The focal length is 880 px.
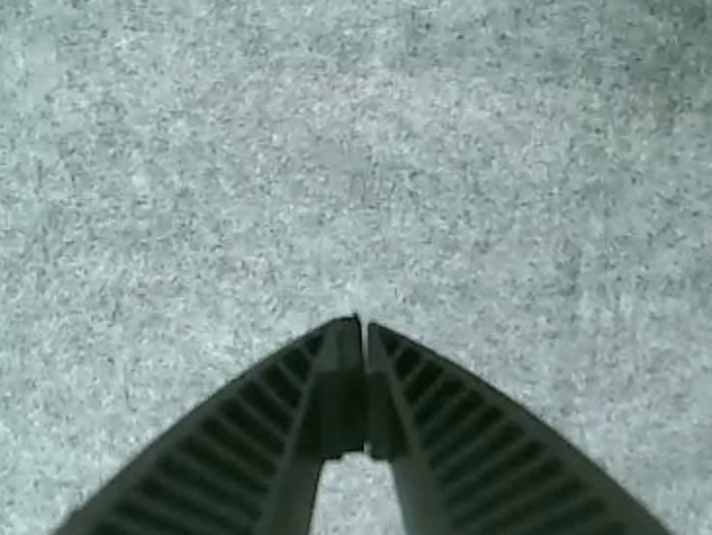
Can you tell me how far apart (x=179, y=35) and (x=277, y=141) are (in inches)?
1.79

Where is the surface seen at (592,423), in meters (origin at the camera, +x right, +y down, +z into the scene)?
(0.071, 0.047, 0.266)

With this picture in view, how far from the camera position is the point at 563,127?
0.253 meters

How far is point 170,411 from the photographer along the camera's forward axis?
298 mm

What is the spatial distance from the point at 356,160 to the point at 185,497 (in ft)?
0.608

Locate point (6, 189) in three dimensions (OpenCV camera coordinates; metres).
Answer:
(-0.115, -0.026, 0.299)

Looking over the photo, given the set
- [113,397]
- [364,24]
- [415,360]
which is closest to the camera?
[415,360]

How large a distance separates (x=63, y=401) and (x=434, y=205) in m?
0.142

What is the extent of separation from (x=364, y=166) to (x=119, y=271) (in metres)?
0.089

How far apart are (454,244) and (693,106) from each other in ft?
0.265

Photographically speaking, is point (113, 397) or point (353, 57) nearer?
point (353, 57)

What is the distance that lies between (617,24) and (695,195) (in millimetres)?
55

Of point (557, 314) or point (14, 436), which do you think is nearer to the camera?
point (557, 314)

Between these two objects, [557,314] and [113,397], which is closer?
[557,314]

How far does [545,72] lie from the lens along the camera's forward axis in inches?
9.90

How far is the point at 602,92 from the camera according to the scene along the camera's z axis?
0.249 metres

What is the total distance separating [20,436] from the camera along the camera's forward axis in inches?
12.27

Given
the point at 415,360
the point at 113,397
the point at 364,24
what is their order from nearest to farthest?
the point at 415,360
the point at 364,24
the point at 113,397

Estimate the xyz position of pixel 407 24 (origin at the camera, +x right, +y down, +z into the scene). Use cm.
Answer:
(1.5, -7.3, 25.9)

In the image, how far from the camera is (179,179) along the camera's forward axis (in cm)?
28.4

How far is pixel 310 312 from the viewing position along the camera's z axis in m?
0.281

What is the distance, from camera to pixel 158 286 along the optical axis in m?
0.292

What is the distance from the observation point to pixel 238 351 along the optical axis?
0.947 feet
